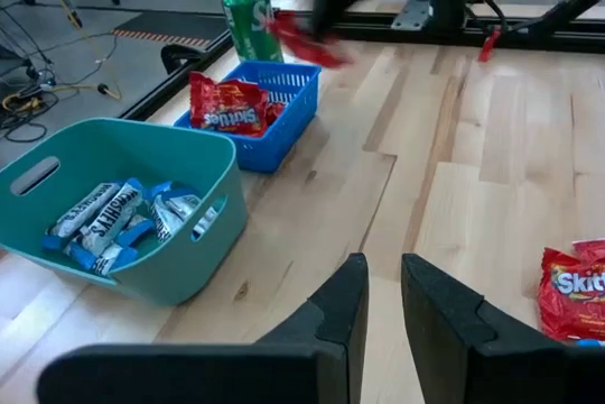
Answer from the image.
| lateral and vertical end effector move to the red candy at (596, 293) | right 16.1 cm, down 8.9 cm |
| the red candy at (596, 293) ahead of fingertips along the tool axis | 12.0 cm |
